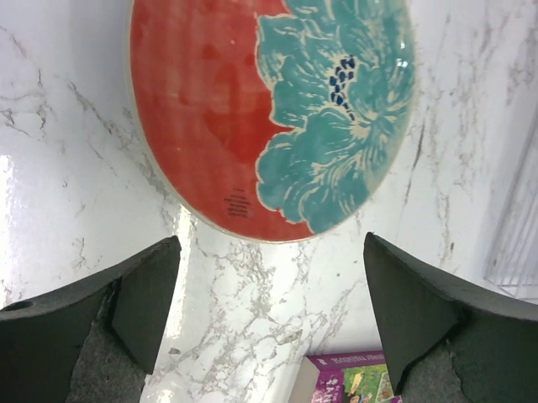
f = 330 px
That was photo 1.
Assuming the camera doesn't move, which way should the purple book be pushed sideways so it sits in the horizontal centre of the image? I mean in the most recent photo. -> Left
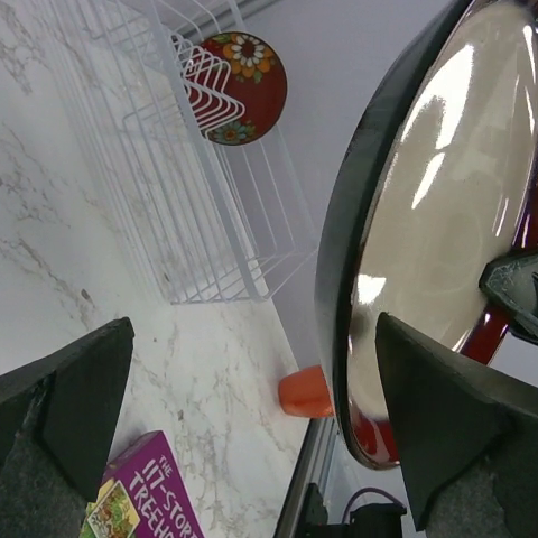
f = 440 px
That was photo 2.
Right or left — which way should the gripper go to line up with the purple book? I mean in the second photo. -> Left
